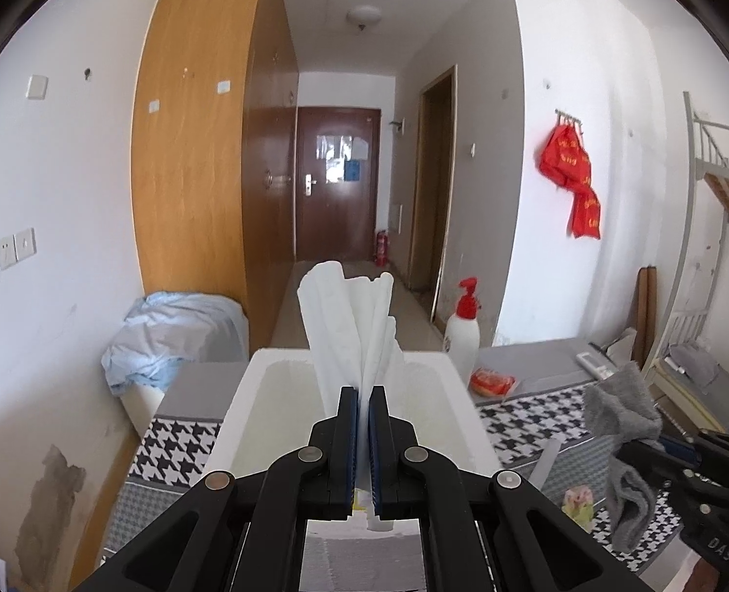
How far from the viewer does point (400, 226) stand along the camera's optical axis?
3.237m

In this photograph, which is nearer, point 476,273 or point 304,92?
point 476,273

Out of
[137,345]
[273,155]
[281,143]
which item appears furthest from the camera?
[281,143]

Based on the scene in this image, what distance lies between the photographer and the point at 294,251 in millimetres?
3687

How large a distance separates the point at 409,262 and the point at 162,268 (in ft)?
7.491

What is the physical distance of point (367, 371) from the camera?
121 mm

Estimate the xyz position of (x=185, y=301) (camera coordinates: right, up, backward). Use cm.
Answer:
(-83.1, -1.1, -121.7)

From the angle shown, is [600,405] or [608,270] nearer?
[600,405]

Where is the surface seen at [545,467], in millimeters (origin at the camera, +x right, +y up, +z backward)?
(238, -217, -290)

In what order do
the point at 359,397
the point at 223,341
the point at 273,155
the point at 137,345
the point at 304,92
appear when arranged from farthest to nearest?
1. the point at 304,92
2. the point at 273,155
3. the point at 223,341
4. the point at 137,345
5. the point at 359,397

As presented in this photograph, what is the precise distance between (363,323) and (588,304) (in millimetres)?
2026

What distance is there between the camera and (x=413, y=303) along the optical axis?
107.01 inches

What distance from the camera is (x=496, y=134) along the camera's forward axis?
4.440 ft

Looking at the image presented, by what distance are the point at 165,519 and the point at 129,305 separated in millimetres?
1503

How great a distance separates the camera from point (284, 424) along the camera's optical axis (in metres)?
0.247

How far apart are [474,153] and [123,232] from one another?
195.9cm

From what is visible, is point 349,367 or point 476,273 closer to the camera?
point 349,367

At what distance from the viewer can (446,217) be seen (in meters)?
2.109

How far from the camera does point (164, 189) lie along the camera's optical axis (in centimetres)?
108.9

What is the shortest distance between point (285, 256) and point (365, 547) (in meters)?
2.878

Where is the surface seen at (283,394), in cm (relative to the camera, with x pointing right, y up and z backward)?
(-7.2, -8.6, -24.9)

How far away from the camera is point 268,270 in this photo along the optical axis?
1934 millimetres

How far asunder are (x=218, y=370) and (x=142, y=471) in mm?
242
